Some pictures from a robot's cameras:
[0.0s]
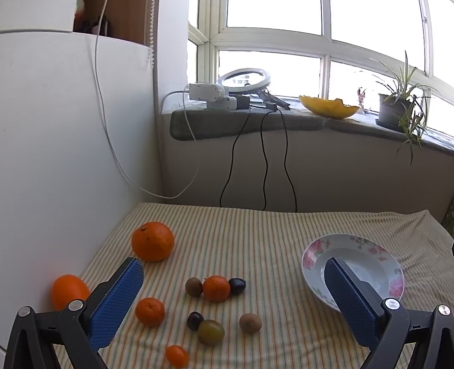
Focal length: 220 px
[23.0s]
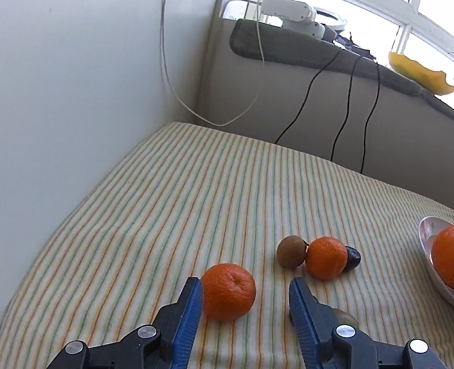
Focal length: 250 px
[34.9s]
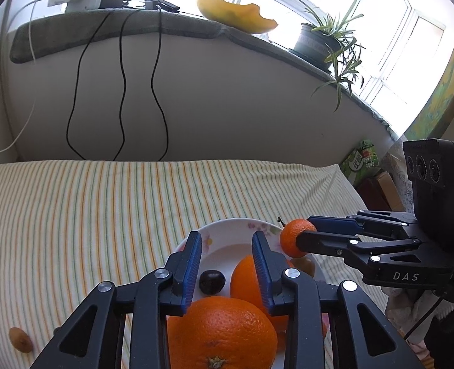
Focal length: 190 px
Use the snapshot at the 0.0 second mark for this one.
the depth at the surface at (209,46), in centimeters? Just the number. 109.3
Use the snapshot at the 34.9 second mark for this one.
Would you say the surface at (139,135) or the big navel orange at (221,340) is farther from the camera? surface at (139,135)
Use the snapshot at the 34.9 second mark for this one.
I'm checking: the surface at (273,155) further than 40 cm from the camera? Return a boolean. True
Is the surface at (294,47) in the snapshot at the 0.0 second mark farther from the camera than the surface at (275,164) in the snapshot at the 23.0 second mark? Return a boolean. True
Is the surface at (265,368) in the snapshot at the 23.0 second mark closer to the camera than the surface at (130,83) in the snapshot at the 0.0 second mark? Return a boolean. True
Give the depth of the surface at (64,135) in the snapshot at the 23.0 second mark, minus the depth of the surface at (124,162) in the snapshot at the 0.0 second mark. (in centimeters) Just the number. -26.2
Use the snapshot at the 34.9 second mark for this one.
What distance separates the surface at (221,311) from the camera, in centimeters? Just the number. 9.1
